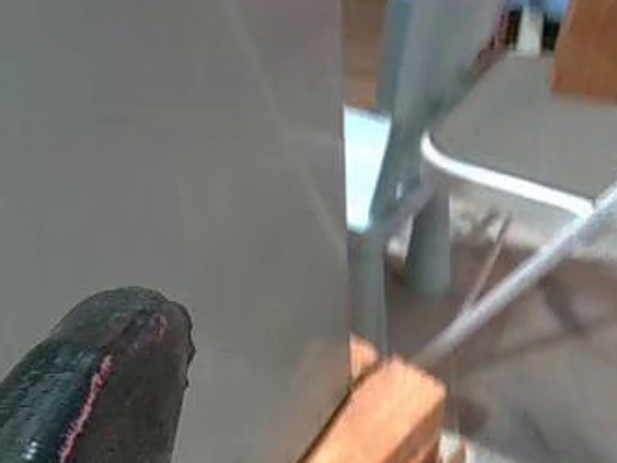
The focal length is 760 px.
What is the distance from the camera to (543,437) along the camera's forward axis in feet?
3.391

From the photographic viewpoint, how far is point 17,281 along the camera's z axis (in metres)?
0.409

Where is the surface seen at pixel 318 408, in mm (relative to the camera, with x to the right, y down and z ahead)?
(12, 191, 800)

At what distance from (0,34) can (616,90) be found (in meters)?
0.823

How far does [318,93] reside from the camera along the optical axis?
2.006 feet

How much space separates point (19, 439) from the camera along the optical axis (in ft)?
0.213

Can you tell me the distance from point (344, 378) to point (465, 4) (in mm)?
460

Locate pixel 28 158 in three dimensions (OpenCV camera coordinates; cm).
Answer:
(-13.9, -3.5, 39.2)

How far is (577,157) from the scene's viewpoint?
34.37 inches

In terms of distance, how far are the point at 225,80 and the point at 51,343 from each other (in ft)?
1.450

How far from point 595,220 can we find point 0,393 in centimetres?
78.3

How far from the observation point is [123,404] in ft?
0.255

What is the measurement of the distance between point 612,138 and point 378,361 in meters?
0.399

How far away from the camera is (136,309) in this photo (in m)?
0.088

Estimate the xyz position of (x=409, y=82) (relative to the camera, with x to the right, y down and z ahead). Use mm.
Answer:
(114, -164, 840)

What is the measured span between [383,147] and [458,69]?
0.470ft

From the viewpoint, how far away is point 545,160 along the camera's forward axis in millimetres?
869

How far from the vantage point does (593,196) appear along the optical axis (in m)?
0.812
